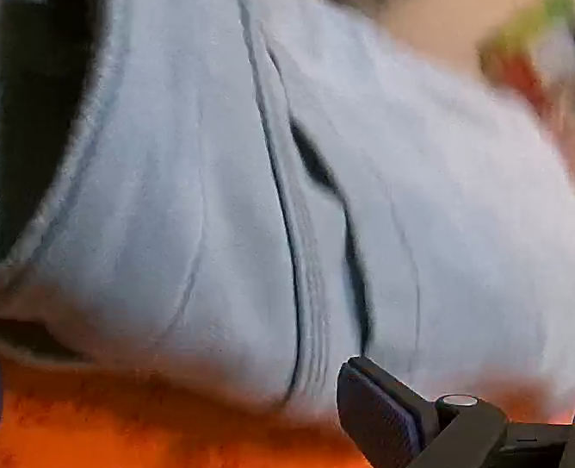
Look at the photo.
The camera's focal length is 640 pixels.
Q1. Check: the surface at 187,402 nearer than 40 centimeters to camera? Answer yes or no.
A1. yes

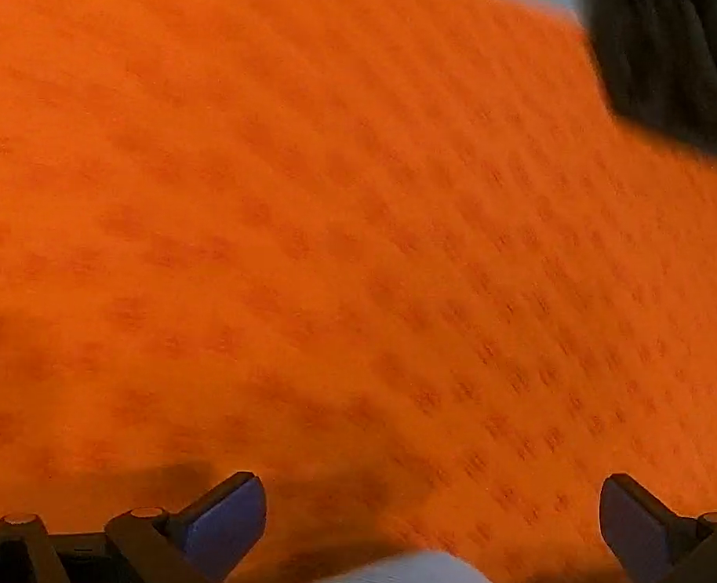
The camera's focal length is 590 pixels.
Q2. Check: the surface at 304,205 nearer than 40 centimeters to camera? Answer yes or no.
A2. yes

